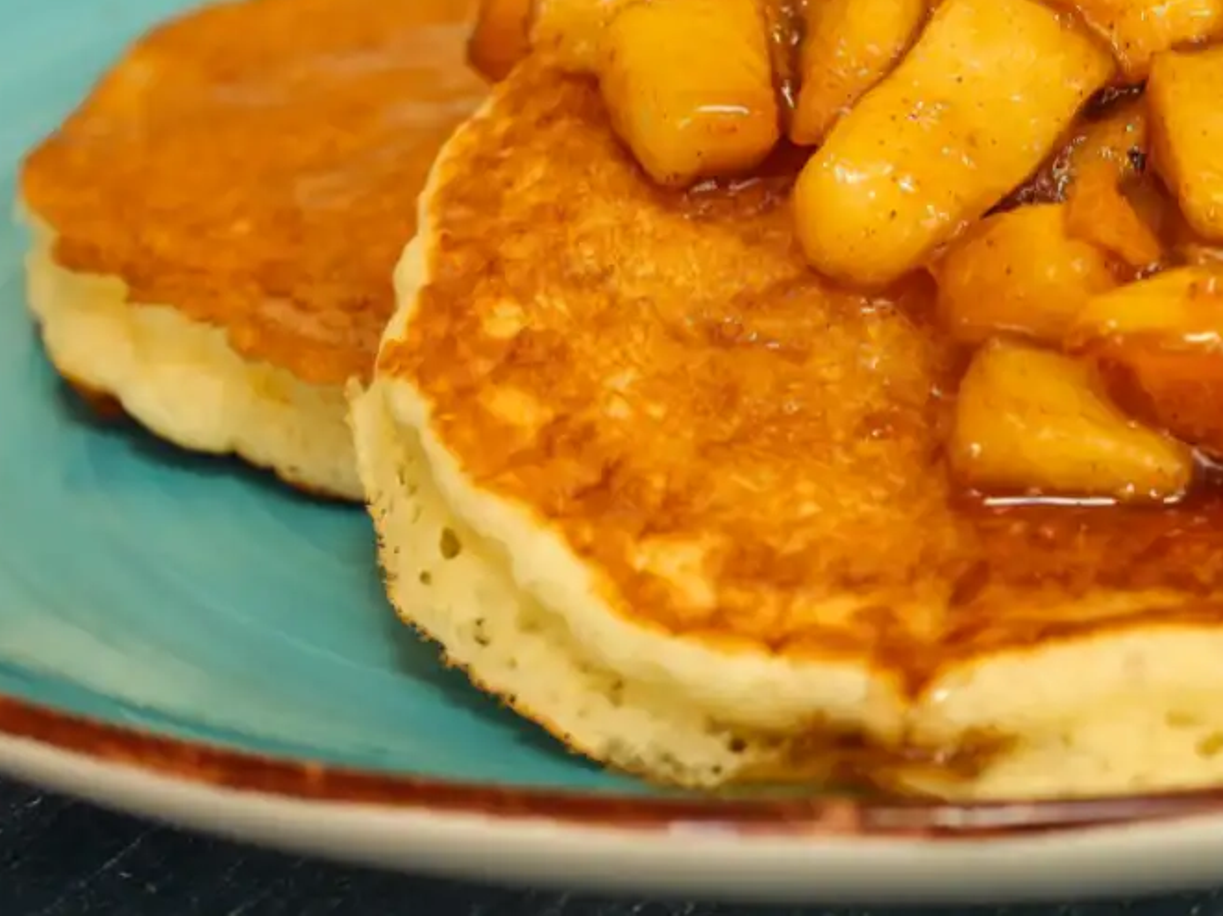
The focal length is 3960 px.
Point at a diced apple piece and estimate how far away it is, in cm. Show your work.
Pixel: (944, 132)
Edge pixels: (813, 265), (1062, 17)
Span in the image = sqrt((1062 - 813)^2 + (265 - 17)^2) = 351 px
True span: about 2.5 cm
Depth = focal length * true span / span in the image = 3960 * 2.5 / 351 = 28.2 cm
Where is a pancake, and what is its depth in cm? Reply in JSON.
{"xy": [1092, 650], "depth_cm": 24.8}
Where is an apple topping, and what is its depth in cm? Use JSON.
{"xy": [1136, 139], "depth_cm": 28.2}
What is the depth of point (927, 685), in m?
0.25
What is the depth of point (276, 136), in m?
0.32
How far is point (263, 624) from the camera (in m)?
0.27
